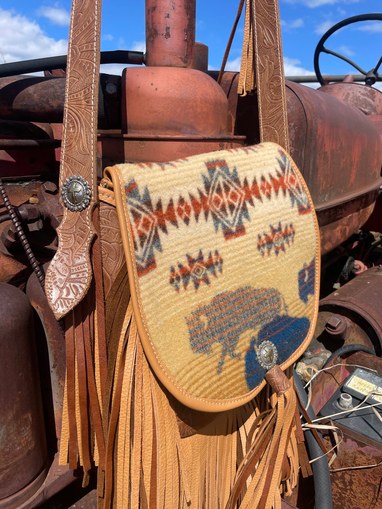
**Question:** how long the steering wheel spoke at [345, 59] in real life
(in metres) Answer in JSON.
**Answer:** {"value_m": 0.188}

**Question:** would the wool aztec pattern fabric be more than 0.11 meters across
Answer in JSON.
**Answer:** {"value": true}

**Question:** Work out how far the leather fringe at [82, 389] is from the camera's viewpoint. (in metres) Answer in JSON.
**Answer:** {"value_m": 0.490}

**Question:** What's the length of the vector from the steering wheel spoke at [345, 59] to the leather fringe at [82, 389]? (in metres) Answer in JSON.
**Answer:** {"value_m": 1.603}

**Question:** Any idea how wide the steering wheel spoke at [345, 59] is? (in metres) Answer in JSON.
**Answer:** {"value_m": 0.013}

